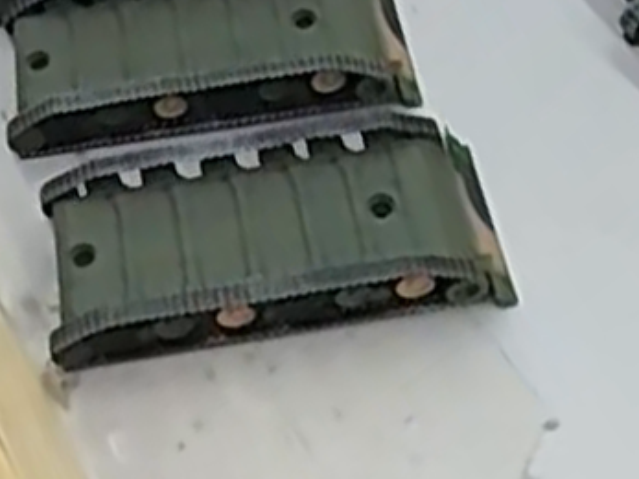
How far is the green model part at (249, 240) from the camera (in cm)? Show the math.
Edges: (58, 265), (487, 201)
True size ≈ 9.5 cm
Size in the image = sqrt((487 - 58)^2 + (265 - 201)^2) = 434 px
Focal length ≈ 1350 px
Depth = focal length * true size / size in the image = 1350 * 9.5 / 434 = 29.6 cm
